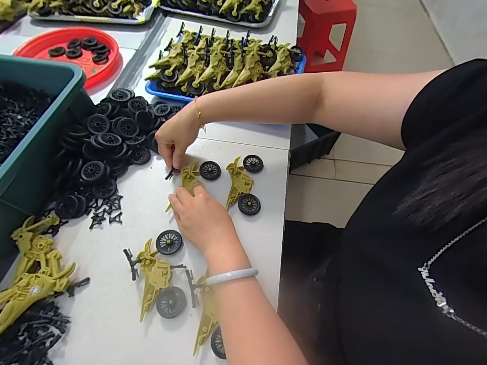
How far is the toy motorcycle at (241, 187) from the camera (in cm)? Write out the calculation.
Endpoints: (239, 156), (227, 210)
Real size ≈ 10.1 cm
Size in the image = √((239 − 227)² + (210 − 156)²) = 55 px
Focal length ≈ 230 px
Depth = focal length × real size / size in the image = 230 × 10.1 / 55 = 42.2 cm
